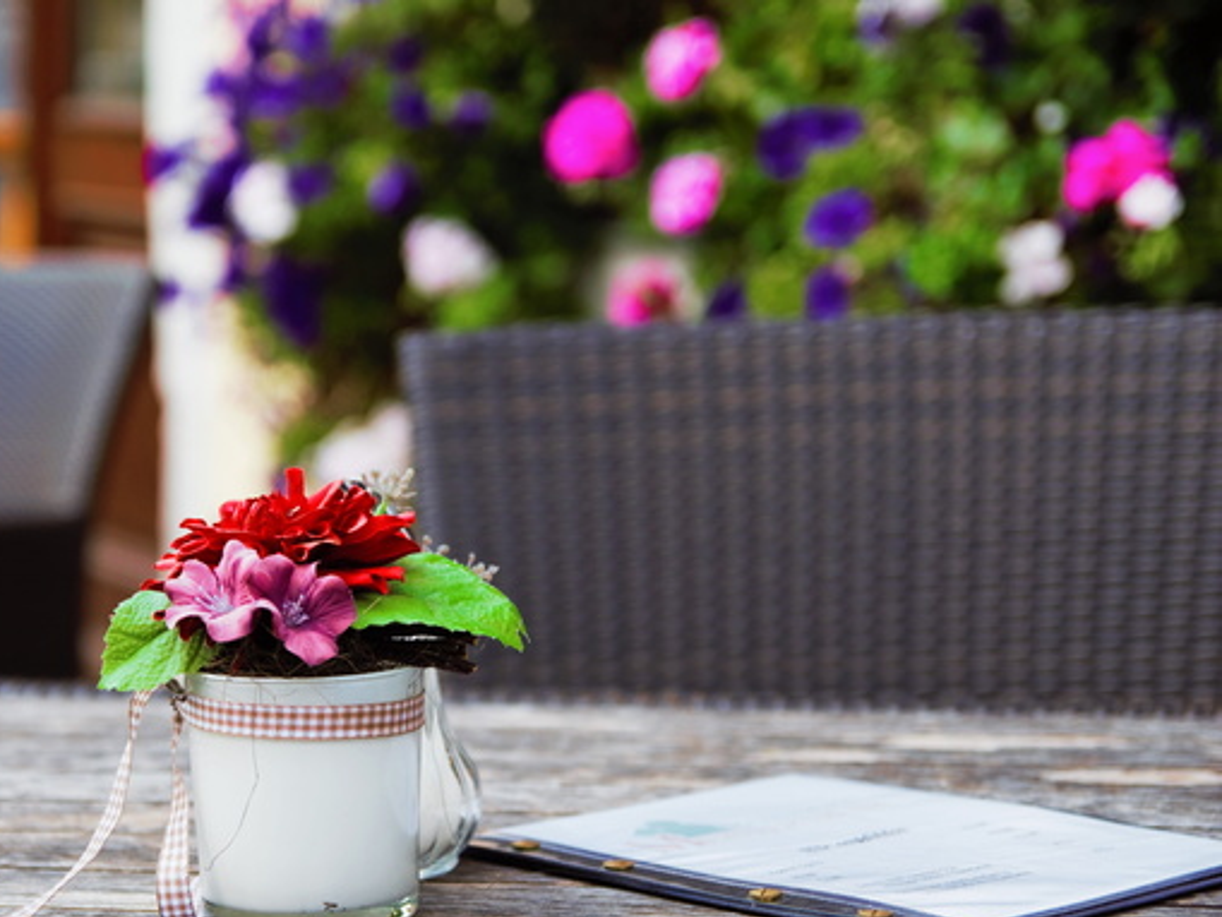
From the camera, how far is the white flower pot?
about 1.22 meters
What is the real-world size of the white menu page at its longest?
about 0.27 meters
